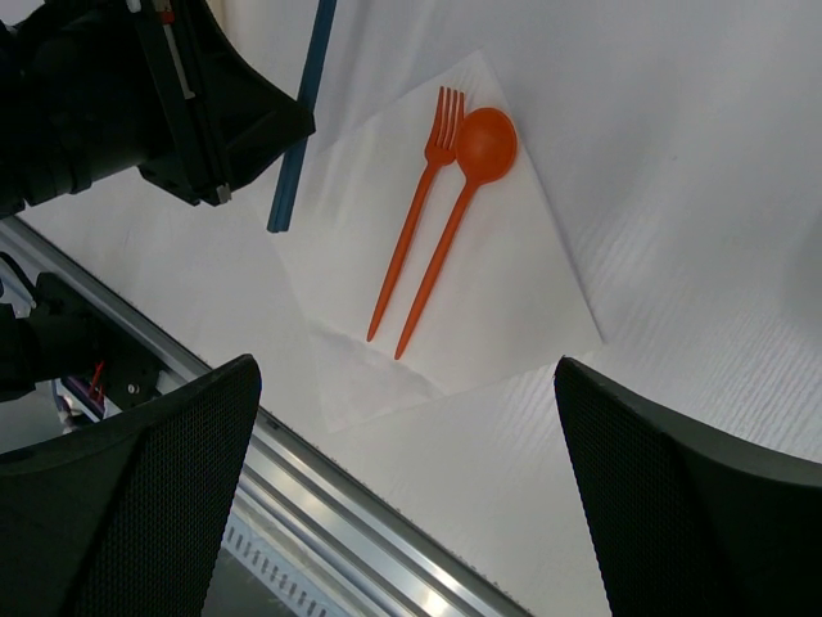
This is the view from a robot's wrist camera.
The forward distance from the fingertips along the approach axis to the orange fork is 206 millimeters.
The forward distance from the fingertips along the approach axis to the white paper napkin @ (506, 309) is 124 millimeters.
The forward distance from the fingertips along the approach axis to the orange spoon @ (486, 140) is 190 millimeters.
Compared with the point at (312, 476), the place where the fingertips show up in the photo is higher.
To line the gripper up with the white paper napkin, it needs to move 62 millimeters to the right.
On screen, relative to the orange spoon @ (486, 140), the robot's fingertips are lower.
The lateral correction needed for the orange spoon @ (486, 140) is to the right.
